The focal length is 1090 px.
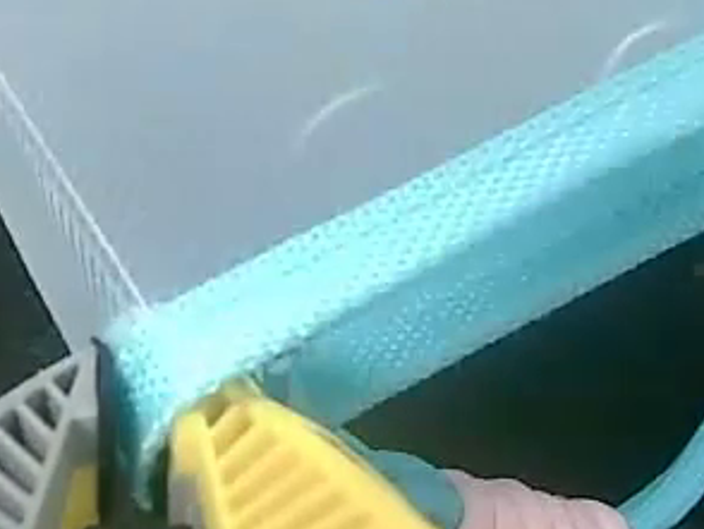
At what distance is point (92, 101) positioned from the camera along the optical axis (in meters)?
0.174

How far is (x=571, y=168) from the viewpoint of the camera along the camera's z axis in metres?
0.121

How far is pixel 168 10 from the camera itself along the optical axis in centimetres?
17.9

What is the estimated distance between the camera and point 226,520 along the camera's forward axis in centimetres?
9.0

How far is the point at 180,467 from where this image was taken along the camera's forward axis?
0.100m

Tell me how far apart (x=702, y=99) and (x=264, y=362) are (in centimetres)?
6.0

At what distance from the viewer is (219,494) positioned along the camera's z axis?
93mm

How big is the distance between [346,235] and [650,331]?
0.093m

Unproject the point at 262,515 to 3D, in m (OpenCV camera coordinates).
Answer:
(-0.007, 0.021, 0.090)

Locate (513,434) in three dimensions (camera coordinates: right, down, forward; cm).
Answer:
(2.6, 2.8, 18.4)

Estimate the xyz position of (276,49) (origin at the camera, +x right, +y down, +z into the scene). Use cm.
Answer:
(-1.2, -3.5, 17.6)

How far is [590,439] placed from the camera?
0.184 meters

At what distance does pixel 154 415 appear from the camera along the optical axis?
4.20 inches

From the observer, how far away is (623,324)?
191 millimetres

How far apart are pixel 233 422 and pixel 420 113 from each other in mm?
82

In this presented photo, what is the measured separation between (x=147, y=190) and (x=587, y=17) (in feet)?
0.244
